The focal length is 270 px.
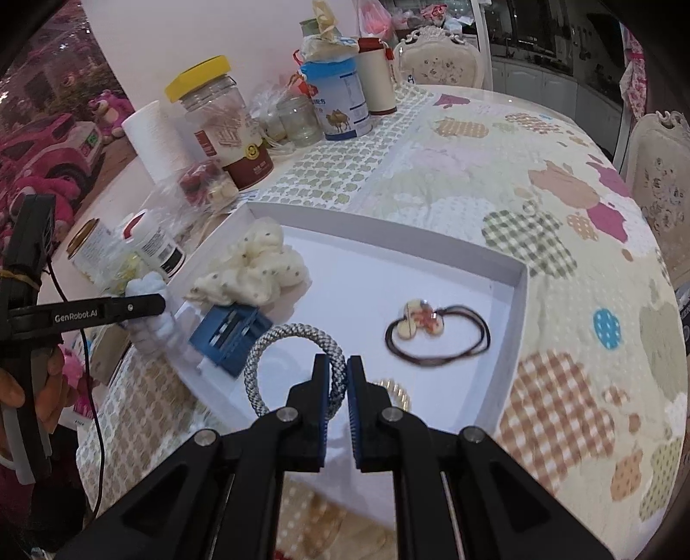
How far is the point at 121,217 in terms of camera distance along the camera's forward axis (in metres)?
0.355

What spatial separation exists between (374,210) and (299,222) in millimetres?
90

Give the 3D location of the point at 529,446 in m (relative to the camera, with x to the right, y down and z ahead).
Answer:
(0.137, 0.106, 0.123)

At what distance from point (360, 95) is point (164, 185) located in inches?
15.07

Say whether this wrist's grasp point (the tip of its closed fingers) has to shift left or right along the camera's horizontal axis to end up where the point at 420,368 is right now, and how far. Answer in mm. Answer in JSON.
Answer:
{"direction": "right", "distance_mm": 63}

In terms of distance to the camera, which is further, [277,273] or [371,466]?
[277,273]

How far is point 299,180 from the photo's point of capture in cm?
39.3

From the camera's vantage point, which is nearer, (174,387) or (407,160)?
(174,387)

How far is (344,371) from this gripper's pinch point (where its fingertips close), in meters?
0.008

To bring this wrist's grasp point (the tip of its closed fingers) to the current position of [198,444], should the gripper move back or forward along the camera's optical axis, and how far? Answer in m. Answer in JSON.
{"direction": "back", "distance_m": 0.073}

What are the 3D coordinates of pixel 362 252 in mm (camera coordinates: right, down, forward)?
(30, -43, 261)

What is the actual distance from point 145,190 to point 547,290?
620mm

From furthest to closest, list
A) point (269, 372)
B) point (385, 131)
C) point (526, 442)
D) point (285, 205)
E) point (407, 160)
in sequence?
point (385, 131) → point (407, 160) → point (285, 205) → point (269, 372) → point (526, 442)

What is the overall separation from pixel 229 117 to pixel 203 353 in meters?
0.371

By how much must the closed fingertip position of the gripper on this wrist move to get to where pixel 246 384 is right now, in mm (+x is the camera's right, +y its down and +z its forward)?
(-48, 12, 3)

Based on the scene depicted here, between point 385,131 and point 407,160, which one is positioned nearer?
point 407,160

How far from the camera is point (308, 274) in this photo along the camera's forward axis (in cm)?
26.3

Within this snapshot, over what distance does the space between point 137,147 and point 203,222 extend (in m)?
0.209

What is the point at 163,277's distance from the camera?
1.060 ft

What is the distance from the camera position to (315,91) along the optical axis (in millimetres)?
376

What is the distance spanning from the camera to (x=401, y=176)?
327mm

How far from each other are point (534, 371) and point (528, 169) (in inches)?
12.01

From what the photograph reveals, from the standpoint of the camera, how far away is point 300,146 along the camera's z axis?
1.571 ft

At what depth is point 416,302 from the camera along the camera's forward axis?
20.4 centimetres

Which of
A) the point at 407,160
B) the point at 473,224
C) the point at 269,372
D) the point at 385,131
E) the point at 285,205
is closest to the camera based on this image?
the point at 269,372

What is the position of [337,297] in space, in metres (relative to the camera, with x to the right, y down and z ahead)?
(0.004, 0.002, 0.237)

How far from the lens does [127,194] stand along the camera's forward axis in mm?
352
